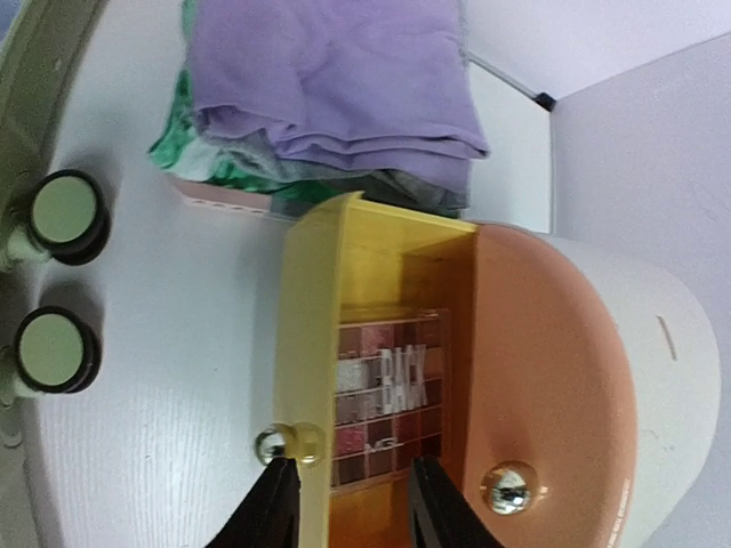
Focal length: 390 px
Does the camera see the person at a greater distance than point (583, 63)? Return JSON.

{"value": null}

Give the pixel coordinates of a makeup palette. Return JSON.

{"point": [388, 400]}

